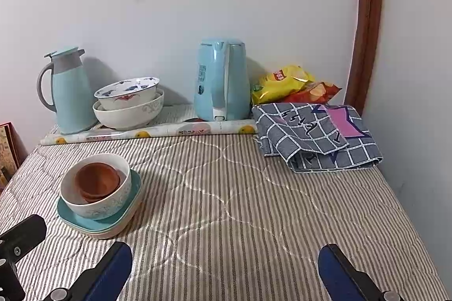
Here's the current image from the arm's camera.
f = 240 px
Before the grasp: does the blue kettle @ (221, 95) fit within a 20 cm grip aperture? (Y/N) Answer: Y
